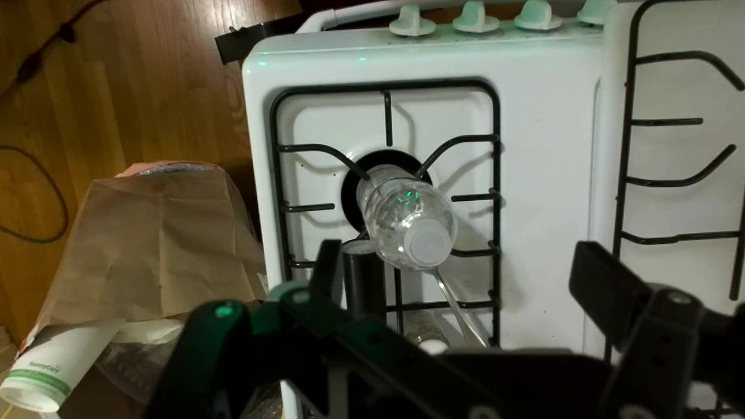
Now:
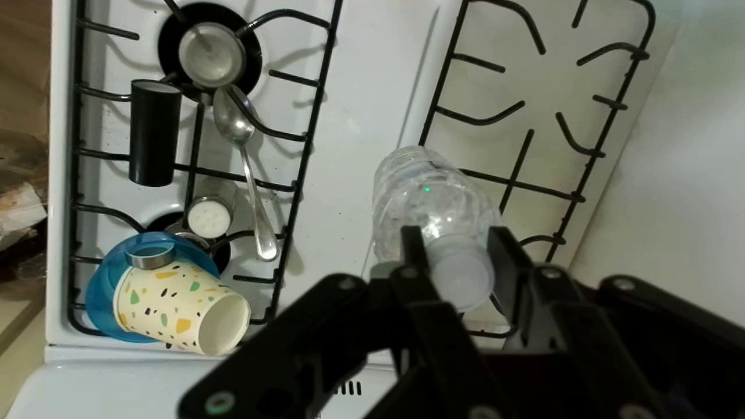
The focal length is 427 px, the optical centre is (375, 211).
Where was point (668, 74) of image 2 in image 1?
out of view
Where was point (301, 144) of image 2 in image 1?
[491, 255]
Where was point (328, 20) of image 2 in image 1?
[491, 132]
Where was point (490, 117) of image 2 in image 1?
[698, 173]
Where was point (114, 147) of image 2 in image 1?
hidden
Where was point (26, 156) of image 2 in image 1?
hidden
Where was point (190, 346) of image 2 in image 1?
out of view
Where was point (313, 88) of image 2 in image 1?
[492, 199]
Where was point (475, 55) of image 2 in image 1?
[660, 117]
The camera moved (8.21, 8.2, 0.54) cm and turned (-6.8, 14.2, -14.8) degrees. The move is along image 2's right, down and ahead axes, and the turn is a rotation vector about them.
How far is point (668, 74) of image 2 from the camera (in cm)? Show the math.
Same point in image 1: out of view, so can't triangulate
Depth ≈ 50.8 cm
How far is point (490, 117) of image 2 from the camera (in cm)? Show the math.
Same point in image 1: (698, 173)
Lens distortion: small
Without the rotation = (698, 173) rotated by (6.8, -14.2, 14.8) degrees = (563, 191)
Shift in y = 191 - 117 = 74 px
Pixels from centre = 191 - 211 = -20 px
Depth = (focal length · move down - pixels from centre · move ahead) / shift = (427 · 8.2 - (-20) · 0.54) / 74 = (3501.4 - (-10.8)) / 74 = 3512.2 / 74 = 47.5 cm
